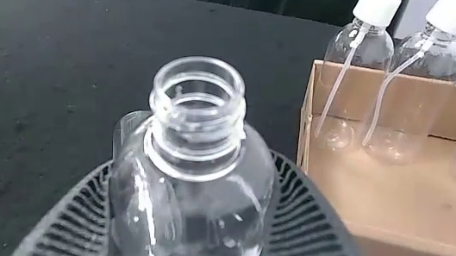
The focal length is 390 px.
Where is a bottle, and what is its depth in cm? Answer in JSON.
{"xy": [363, 45], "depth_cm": 25.0}
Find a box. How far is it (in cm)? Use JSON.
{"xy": [413, 220], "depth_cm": 24.1}
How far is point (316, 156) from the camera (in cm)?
27.7
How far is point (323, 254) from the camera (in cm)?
8.7
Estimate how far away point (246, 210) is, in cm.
9.6
